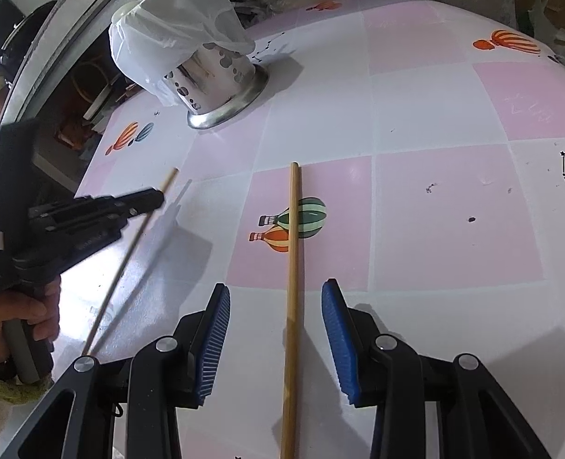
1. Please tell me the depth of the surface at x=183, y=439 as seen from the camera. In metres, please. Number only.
0.144
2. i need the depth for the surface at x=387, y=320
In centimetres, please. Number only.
13.4
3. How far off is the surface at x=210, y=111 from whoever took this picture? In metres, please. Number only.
0.298
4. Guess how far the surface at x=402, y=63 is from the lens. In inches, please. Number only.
8.6
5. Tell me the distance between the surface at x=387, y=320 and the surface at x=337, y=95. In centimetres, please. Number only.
19.5
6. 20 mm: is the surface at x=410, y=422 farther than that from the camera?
Yes
